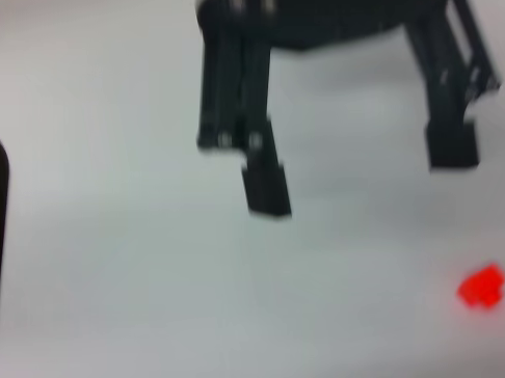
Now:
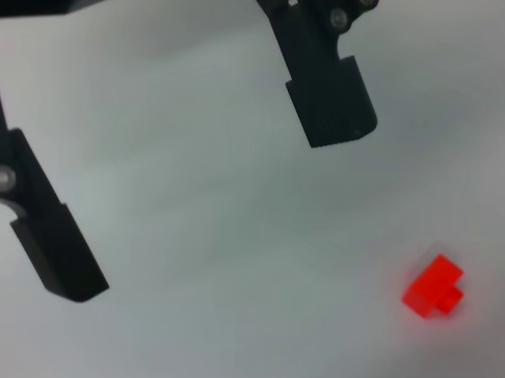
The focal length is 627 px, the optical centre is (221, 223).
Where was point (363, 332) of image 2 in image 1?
[421, 307]
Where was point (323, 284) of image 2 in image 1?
[400, 266]
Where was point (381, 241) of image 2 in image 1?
[451, 247]
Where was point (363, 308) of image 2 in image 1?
[425, 290]
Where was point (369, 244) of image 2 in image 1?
[441, 247]
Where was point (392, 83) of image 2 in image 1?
[489, 136]
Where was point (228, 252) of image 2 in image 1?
[334, 228]
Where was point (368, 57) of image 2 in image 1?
[475, 113]
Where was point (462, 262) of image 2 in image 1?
out of view
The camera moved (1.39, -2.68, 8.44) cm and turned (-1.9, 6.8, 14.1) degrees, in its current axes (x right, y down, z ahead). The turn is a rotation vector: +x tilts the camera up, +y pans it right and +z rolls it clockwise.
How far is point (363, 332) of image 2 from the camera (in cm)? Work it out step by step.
Same point in image 1: (421, 307)
Lens distortion: small
With the camera's turn undone = (421, 307) rotated by (1.9, -6.8, -14.1) degrees = (353, 243)
Shift in y = 243 - 332 = -89 px
Pixels from centre = 243 - 223 = 20 px
Depth = (focal length * move down - pixels from centre * move ahead) / shift = (627 * (-2.68) - 20 * 8.44) / (-89) = (-1680.36 - 168.8) / (-89) = -1849.16 / (-89) = 20.8 cm
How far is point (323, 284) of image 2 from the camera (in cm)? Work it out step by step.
Same point in image 1: (400, 266)
Lens distortion: small
With the camera's turn undone = (400, 266) rotated by (1.9, -6.8, -14.1) degrees = (325, 210)
Shift in y = 210 - 284 = -74 px
Pixels from centre = 210 - 223 = -13 px
Depth = (focal length * move down - pixels from centre * move ahead) / shift = (627 * (-2.68) - (-13) * 8.44) / (-74) = (-1680.36 - (-109.72)) / (-74) = -1570.64 / (-74) = 21.2 cm
